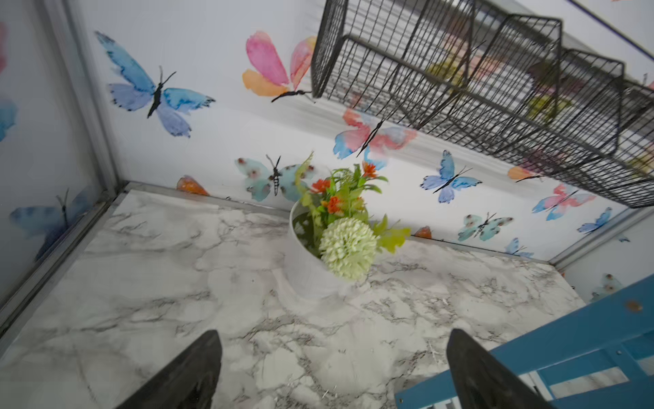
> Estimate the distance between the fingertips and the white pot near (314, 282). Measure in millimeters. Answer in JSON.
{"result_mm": 218}
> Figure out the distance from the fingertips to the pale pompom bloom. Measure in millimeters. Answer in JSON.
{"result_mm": 152}
